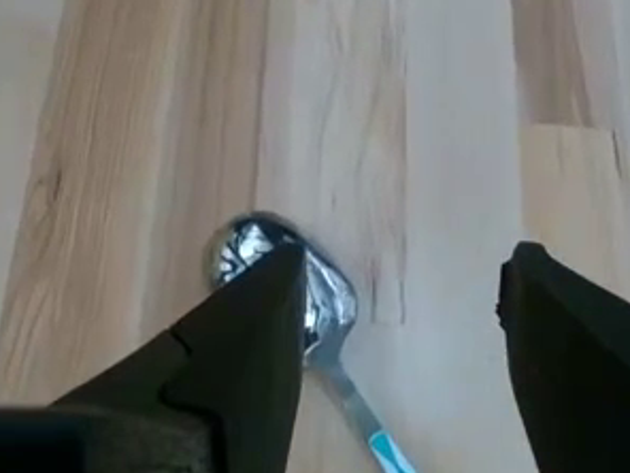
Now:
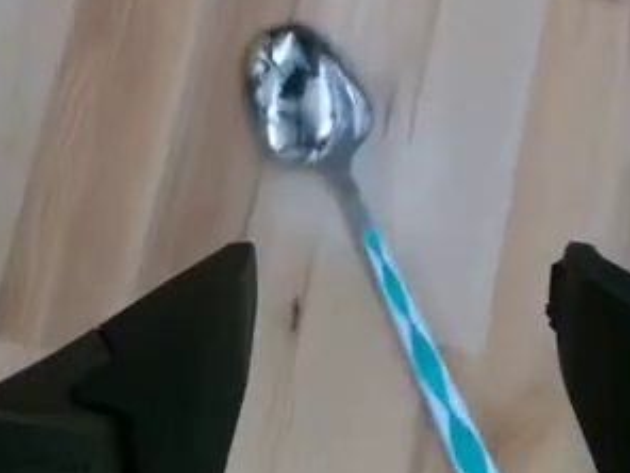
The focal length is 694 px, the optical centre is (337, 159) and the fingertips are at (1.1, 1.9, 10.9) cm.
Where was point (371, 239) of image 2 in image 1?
[380, 443]
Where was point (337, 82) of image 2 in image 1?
[312, 268]
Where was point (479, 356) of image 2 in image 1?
out of view
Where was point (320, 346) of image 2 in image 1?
out of view
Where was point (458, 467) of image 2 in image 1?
out of view
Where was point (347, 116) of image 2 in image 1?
[330, 304]
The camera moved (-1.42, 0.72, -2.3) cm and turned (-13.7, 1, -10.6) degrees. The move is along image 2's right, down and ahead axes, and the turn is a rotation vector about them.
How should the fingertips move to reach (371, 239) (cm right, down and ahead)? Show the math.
Same point in image 1: (380, 443)
Lens distortion: small
Corrected for the turn = (380, 443) rotated by (13.7, -1, 10.6) degrees = (331, 266)
Disparity in x = 331 - 371 = -40 px
Pixels from centre = 331 - 337 = -6 px
Depth = (focal length * move right - pixels from centre * move ahead) / disparity = (694 * (-1.42) - (-6) * (-2.3)) / (-40) = (-985.48 - 13.8) / (-40) = -999.28 / (-40) = 25.0 cm
Right of the camera = (x - centre x) * depth / focal length = (371 - 337) * 25.0 / 694 = 1.2 cm
Down from the camera = (y - centre y) * depth / focal length = (239 - 159) * 25.0 / 694 = 2.9 cm
From the fingertips = (right, down, depth) - fingertips = (1.2, 2.9, 25.0) - (1.1, 1.9, 10.9) = (0.1, 1.0, 14.1) cm
If I closed now, would that point be between the fingertips? no
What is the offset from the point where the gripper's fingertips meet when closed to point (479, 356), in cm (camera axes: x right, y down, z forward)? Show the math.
Same point in image 1: out of view, so can't triangulate
Depth by eye: about 26.0 cm
Right of the camera = (x - centre x) * depth / focal length = (479 - 337) * 26.0 / 694 = 5.3 cm
Down from the camera = (y - centre y) * depth / focal length = (356 - 159) * 26.0 / 694 = 7.4 cm
From the fingertips = (right, down, depth) - fingertips = (5.3, 7.4, 26.0) - (1.1, 1.9, 10.9) = (4.2, 5.5, 15.1) cm
If I closed now, would that point be between the fingertips? no
